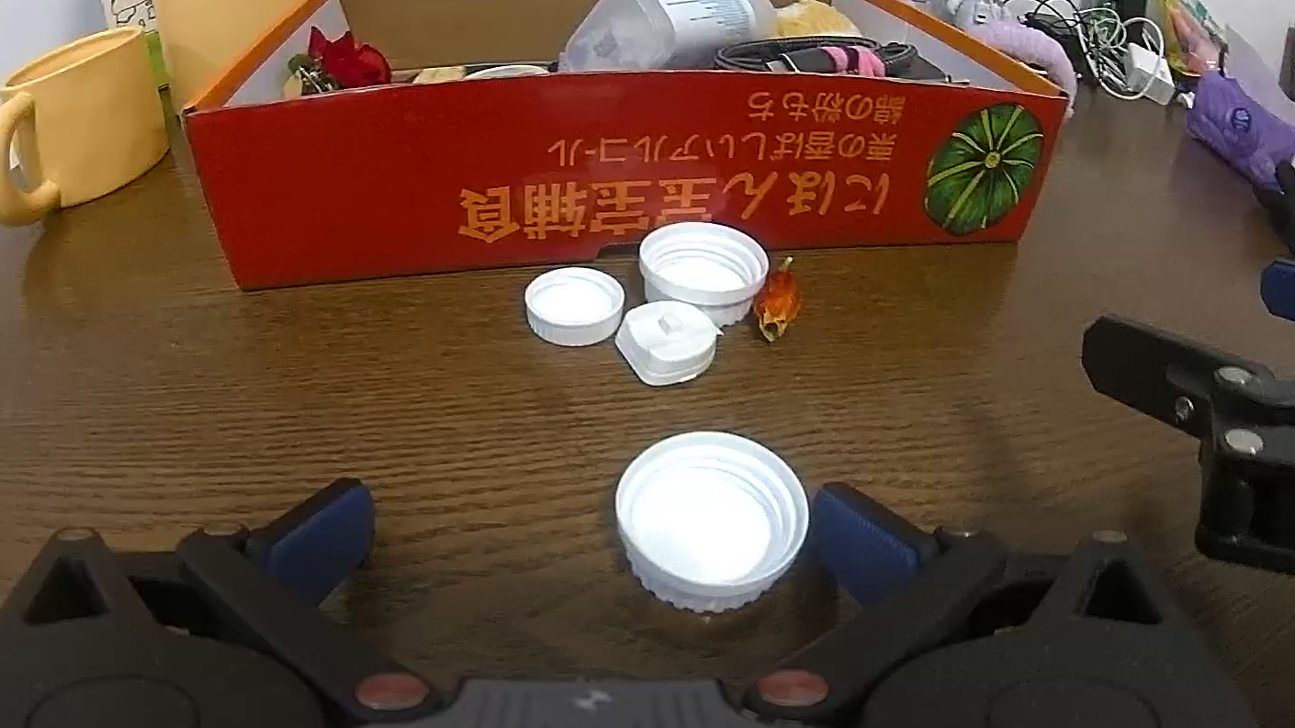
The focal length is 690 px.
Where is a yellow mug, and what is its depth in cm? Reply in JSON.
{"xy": [81, 117], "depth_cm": 26.9}
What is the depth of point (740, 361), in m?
0.200
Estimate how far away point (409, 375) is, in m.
0.194
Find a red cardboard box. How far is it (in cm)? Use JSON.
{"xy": [560, 166], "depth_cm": 21.2}
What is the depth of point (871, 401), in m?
0.187
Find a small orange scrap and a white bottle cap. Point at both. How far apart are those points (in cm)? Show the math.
Small orange scrap: pixel (774, 303), depth ≈ 20.5 cm
White bottle cap: pixel (576, 308), depth ≈ 20.5 cm
Gap across the image ≈ 6.0 cm
Depth gap = 20.5 - 20.5 = 0.0 cm
Distance = sqrt(gap across the image^2 + depth gap^2) = sqrt(6.0^2 + 0.0^2) = 6.0 cm
